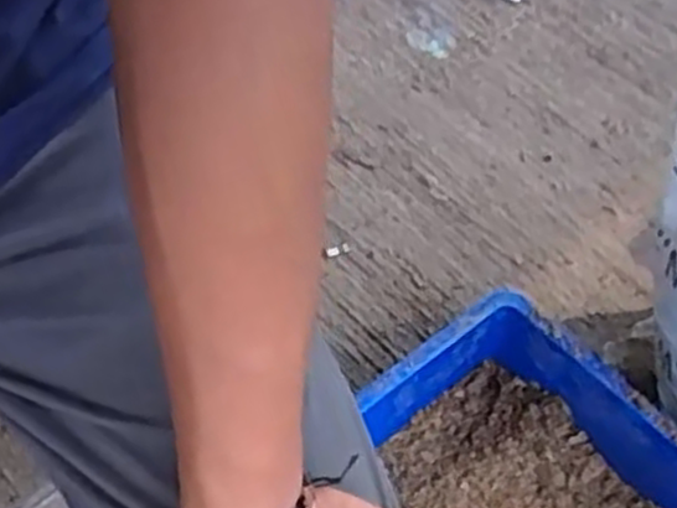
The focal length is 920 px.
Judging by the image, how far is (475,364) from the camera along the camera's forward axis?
3.284ft

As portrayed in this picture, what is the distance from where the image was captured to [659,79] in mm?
1360

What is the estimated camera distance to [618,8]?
4.865 ft

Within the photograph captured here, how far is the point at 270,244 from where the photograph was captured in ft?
0.925

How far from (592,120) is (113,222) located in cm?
104.8

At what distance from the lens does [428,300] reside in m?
1.092

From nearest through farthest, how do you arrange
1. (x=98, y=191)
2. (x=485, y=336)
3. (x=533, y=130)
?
(x=98, y=191), (x=485, y=336), (x=533, y=130)

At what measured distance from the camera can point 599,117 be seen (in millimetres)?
1331

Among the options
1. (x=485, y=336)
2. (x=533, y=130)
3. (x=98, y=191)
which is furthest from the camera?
(x=533, y=130)

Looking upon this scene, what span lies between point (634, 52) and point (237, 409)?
1260mm

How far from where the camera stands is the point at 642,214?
1191mm

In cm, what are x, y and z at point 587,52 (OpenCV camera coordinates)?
(38.5, -31.1, 142.6)

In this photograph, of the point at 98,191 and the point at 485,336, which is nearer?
the point at 98,191

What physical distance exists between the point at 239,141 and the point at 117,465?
7.22 inches

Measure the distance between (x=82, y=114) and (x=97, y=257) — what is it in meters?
0.065

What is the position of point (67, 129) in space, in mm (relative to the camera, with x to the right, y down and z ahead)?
(-120, -55, 406)

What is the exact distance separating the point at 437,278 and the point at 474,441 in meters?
0.236

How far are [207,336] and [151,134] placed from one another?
67mm

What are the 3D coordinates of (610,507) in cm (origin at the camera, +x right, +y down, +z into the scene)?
(27.5, 25.6, 91.7)

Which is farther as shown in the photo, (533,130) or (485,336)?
(533,130)

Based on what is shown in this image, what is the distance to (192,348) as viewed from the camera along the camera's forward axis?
293 millimetres

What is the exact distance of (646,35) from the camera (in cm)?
144.3
